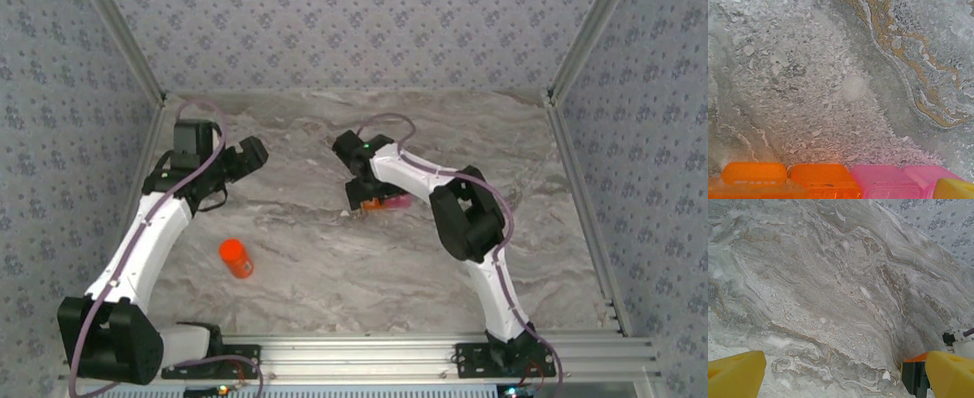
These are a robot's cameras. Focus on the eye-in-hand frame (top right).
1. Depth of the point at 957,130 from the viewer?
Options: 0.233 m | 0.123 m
0.123 m
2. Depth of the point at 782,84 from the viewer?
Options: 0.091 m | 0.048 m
0.091 m
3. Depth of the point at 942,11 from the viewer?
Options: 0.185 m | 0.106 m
0.106 m
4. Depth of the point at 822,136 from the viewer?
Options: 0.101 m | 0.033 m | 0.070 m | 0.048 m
0.101 m
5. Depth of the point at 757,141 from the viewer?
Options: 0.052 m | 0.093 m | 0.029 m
0.093 m
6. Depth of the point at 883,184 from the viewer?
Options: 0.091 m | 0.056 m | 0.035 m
0.091 m
